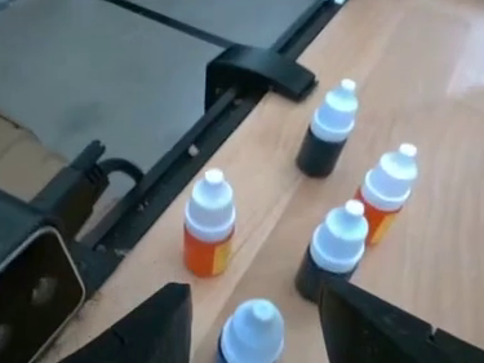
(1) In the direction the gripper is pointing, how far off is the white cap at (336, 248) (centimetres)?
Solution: 3.0 cm
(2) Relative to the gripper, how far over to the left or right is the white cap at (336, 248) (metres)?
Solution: right: 0.029 m
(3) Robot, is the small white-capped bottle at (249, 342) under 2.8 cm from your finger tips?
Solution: yes
